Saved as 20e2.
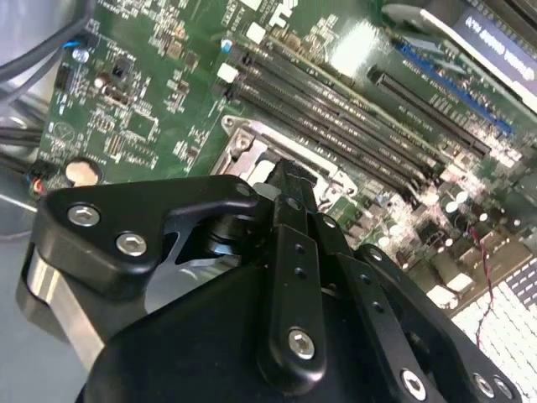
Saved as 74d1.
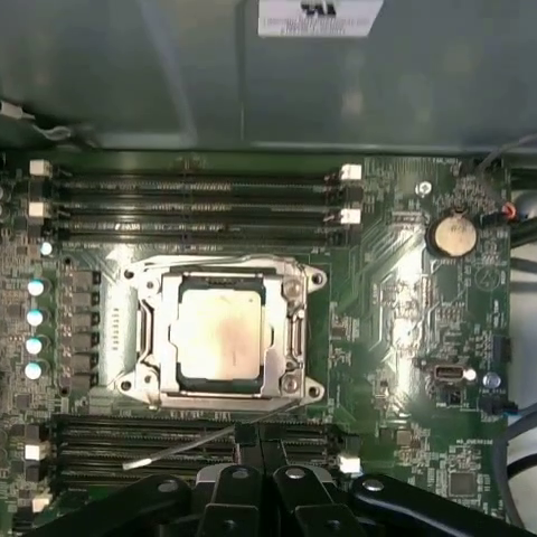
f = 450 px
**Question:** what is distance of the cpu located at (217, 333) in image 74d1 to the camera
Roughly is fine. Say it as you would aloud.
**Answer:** eight inches

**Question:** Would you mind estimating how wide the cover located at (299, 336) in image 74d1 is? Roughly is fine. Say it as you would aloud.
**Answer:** four inches

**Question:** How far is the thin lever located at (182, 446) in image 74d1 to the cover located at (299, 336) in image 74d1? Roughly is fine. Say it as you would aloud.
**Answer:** three inches

